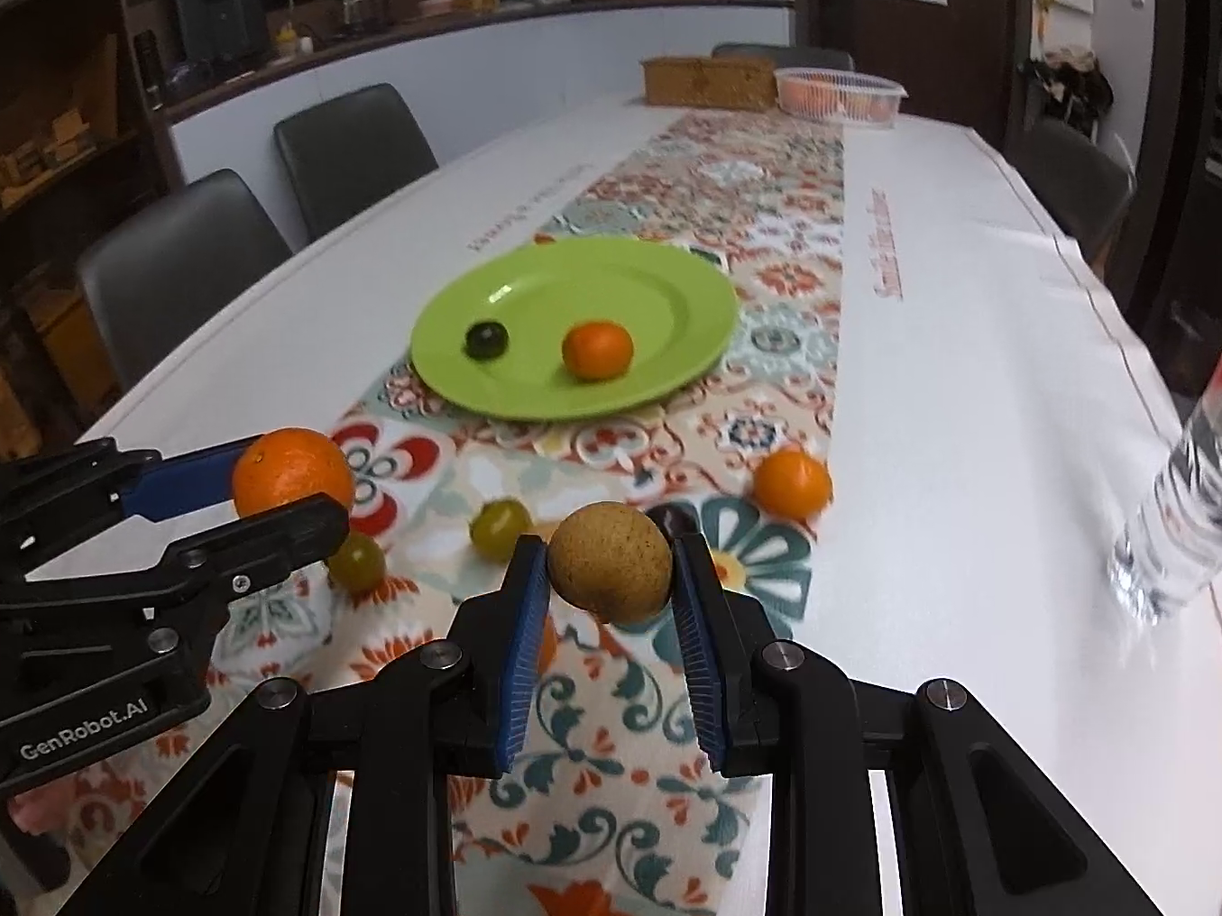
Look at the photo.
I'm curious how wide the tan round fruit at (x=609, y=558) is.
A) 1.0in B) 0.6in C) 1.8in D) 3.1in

A

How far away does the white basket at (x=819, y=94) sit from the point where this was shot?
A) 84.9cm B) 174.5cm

A

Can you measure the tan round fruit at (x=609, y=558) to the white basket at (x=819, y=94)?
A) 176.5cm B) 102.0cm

B

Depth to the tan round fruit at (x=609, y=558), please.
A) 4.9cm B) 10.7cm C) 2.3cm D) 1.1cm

B

